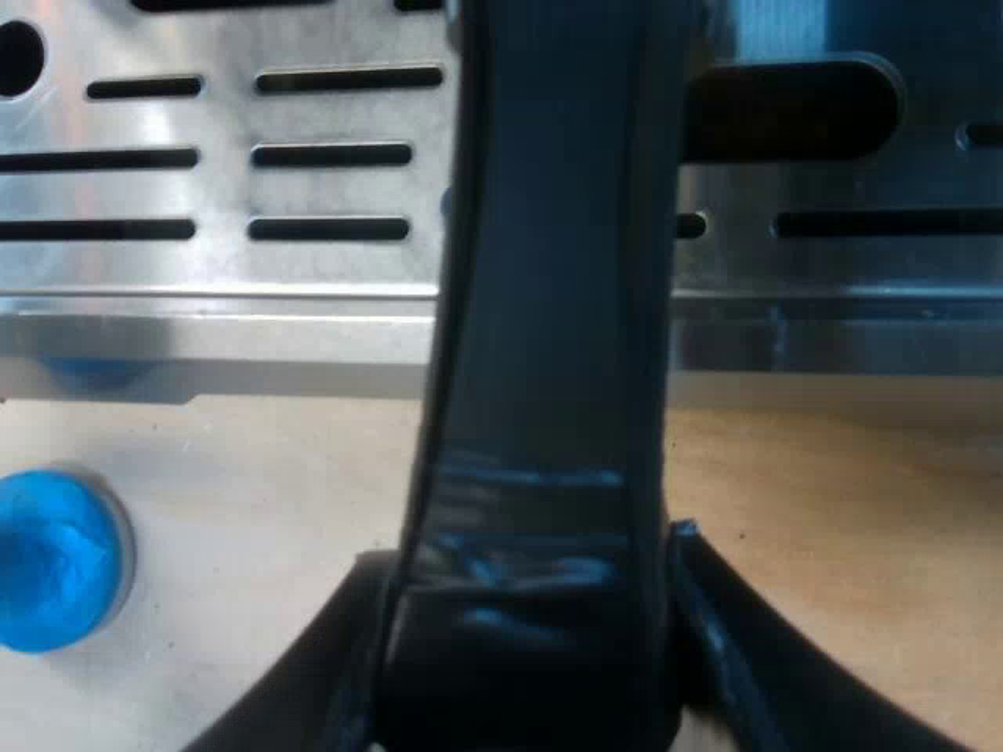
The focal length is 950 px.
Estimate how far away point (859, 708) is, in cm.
7.1
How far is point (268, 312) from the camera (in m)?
0.21
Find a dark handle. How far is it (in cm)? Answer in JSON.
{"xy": [547, 314], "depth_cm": 9.9}
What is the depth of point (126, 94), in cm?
22.0
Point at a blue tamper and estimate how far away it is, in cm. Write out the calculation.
Location: (55, 558)
Edges: (67, 469), (67, 647)
Apparent size = 647 - 469 = 178 px
Physical size ≈ 4.9 cm
Depth = focal length · physical size / apparent size = 950 · 4.9 / 178 = 26.2 cm
